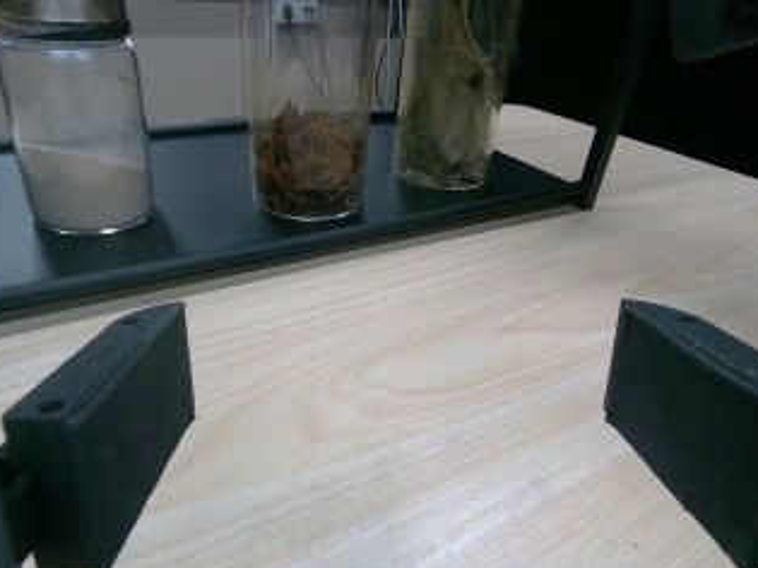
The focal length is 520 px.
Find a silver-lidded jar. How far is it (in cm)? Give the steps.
Location: (63, 44)
Endpoints: (11, 124), (140, 98)
Size in pixels = sqrt((140 - 11)^2 + (124 - 98)^2) = 132 px
True size ≈ 5.5 cm
Depth = focal length * true size / size in pixels = 520 * 5.5 / 132 = 21.7 cm
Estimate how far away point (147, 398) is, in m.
0.08
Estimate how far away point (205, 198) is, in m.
0.30
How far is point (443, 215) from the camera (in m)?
0.29
